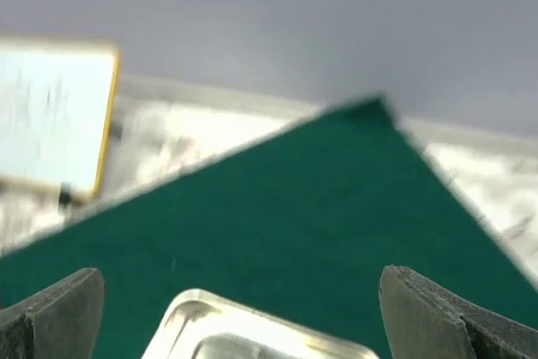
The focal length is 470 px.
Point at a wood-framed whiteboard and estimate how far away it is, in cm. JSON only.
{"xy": [32, 99], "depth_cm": 68.7}
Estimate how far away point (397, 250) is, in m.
0.564
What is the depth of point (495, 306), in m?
0.510
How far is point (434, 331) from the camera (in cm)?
10.5
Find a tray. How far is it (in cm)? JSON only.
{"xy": [221, 357], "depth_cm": 53.0}
